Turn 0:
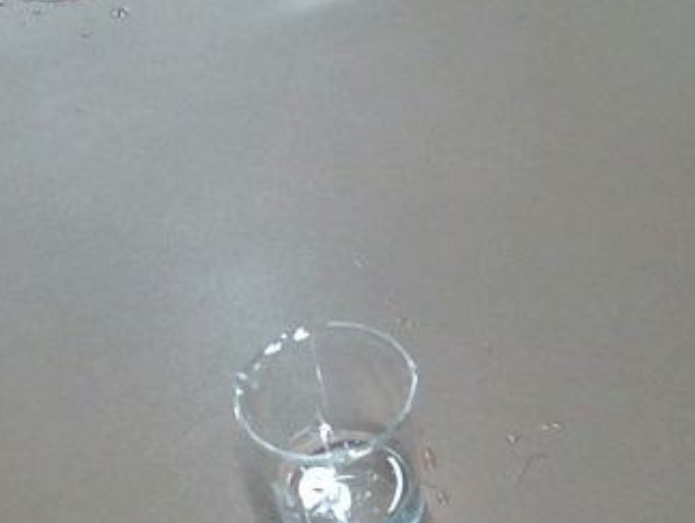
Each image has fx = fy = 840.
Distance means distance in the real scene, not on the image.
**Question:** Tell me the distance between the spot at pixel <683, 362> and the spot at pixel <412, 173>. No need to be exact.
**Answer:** 15 cm

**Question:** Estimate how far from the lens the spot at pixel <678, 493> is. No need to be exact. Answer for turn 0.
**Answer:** 24 cm

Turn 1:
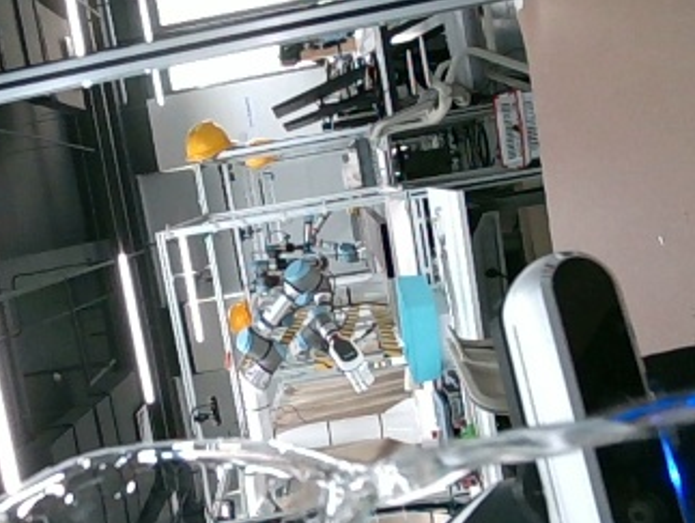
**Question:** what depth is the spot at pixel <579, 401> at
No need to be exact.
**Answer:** 19 cm

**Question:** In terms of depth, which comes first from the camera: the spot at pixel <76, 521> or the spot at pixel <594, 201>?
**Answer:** the spot at pixel <76, 521>

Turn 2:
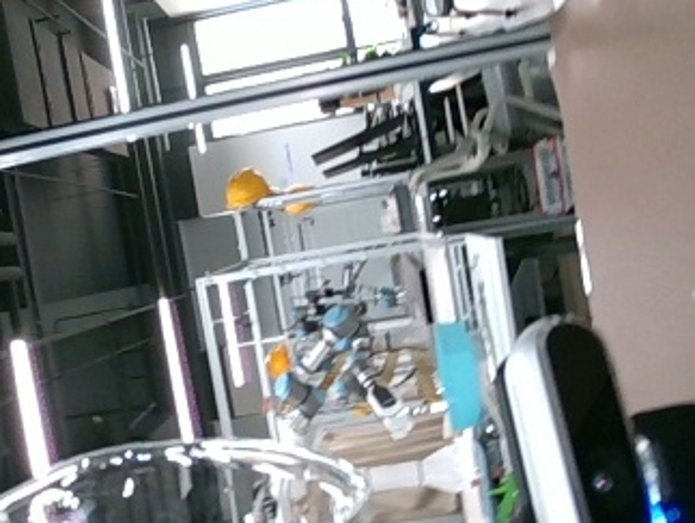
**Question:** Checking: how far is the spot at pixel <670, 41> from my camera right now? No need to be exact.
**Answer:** 88 cm

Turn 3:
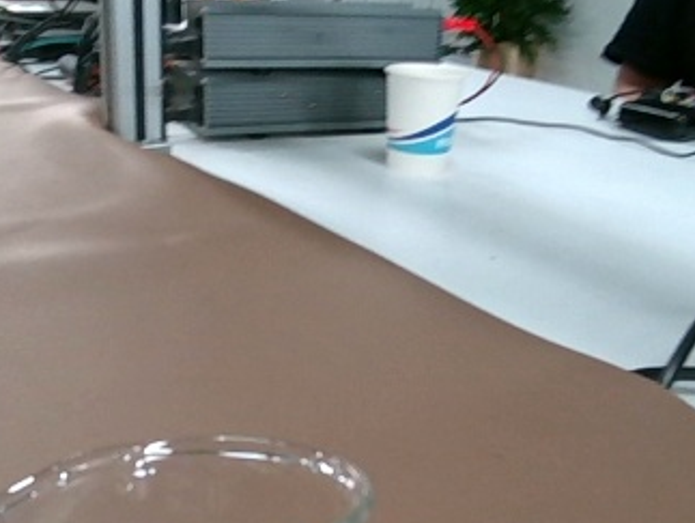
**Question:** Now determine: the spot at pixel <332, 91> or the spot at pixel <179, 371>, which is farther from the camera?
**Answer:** the spot at pixel <332, 91>

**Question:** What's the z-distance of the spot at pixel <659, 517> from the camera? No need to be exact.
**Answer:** 28 cm

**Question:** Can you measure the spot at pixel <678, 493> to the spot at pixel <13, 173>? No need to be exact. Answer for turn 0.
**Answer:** 35 cm

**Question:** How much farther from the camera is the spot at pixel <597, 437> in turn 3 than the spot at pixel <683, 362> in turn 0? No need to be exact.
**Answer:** 5 cm

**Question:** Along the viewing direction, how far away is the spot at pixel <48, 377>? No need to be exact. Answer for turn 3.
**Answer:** 33 cm

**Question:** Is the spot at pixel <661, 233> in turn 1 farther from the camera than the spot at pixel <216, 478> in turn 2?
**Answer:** yes

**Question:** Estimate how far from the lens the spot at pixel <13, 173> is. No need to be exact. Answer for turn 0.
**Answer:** 43 cm

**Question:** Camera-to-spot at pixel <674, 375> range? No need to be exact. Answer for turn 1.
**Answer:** 22 cm

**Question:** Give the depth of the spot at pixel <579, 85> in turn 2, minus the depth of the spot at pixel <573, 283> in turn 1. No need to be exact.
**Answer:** 101 cm

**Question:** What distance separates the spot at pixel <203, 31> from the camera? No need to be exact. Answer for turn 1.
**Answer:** 128 cm

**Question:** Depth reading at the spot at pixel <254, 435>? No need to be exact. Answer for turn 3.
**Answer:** 31 cm

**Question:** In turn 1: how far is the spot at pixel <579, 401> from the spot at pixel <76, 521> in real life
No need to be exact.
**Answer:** 12 cm

